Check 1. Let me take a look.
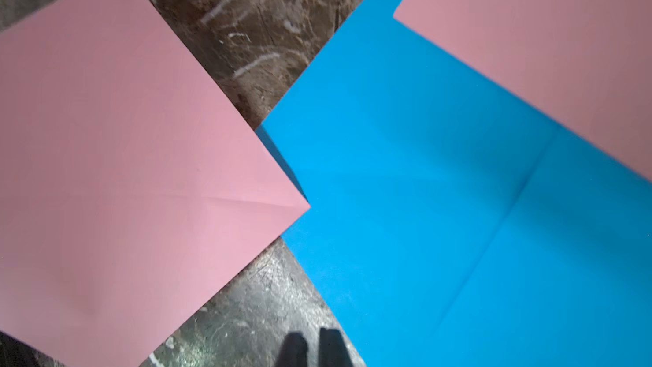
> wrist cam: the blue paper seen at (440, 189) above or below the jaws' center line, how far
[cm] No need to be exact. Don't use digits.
Up: one centimetre
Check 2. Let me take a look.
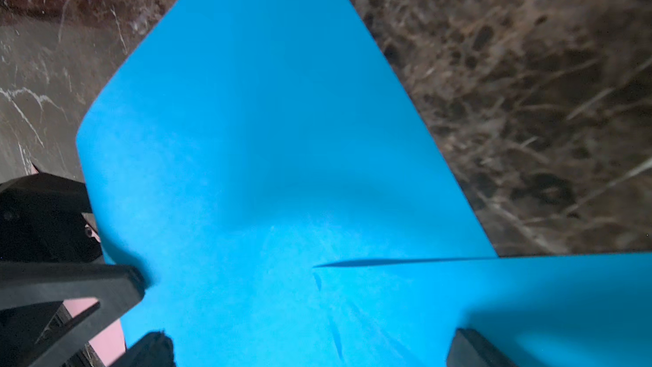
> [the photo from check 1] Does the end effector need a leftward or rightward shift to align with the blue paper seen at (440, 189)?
Right
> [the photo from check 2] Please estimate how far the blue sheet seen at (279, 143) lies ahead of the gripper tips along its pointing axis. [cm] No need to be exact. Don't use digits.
Four centimetres
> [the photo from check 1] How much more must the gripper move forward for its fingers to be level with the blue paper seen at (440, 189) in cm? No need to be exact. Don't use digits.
Eight centimetres
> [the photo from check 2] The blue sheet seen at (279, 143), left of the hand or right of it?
Left
